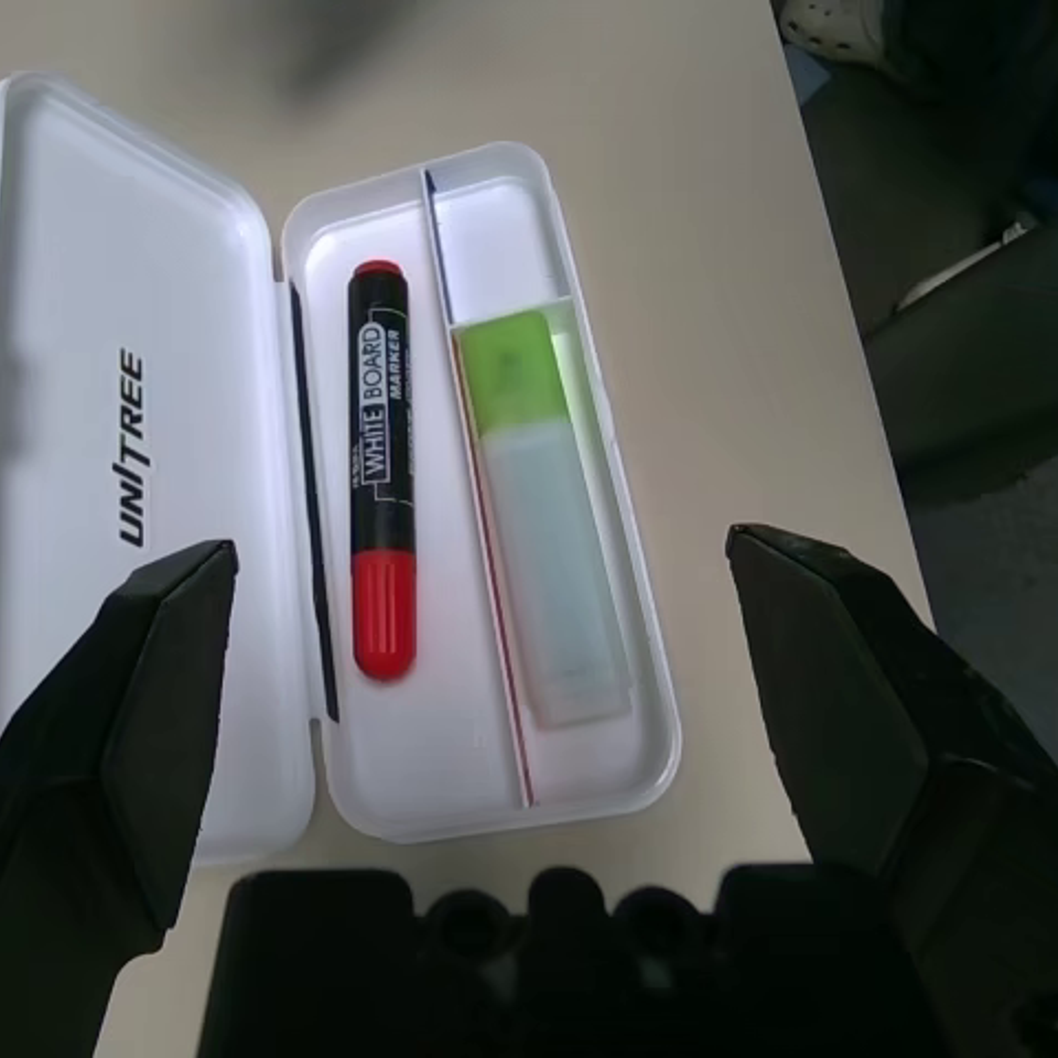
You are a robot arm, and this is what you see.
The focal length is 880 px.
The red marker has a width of 17 millimetres.
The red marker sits 235 millimetres from the camera.
